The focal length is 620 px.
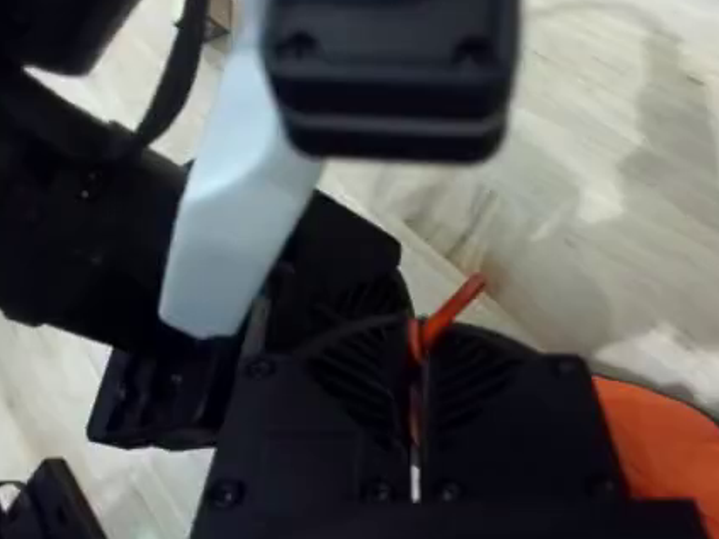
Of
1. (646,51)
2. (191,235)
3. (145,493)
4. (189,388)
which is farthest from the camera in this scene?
(145,493)

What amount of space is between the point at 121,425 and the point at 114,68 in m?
0.429

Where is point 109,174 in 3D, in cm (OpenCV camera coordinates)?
(-6.5, -2.5, 16.8)

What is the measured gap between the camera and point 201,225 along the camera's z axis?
0.116 metres

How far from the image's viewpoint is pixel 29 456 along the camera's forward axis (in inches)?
19.14

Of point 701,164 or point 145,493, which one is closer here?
point 701,164

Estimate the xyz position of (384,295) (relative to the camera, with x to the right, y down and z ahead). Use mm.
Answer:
(10, 10, 246)

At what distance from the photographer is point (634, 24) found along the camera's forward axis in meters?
0.316

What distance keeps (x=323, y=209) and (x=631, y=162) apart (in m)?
0.170

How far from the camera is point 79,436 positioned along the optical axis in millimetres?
463

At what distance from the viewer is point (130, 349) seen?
192mm

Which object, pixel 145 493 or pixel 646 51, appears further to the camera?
pixel 145 493

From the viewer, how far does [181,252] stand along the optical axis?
12.7 cm

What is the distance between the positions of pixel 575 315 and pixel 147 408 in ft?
0.668

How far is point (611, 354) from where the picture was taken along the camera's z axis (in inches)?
11.30

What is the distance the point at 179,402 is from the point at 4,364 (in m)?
0.426

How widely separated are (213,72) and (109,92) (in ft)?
0.365

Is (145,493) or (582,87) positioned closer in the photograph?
(582,87)

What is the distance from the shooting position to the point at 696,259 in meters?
0.276

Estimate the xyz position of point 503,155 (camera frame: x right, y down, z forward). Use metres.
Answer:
(0.080, -0.063, 0.338)

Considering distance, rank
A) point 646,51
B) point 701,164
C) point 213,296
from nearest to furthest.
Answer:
point 213,296 < point 701,164 < point 646,51

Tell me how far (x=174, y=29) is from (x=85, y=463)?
1.108 ft

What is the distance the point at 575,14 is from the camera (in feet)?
1.097
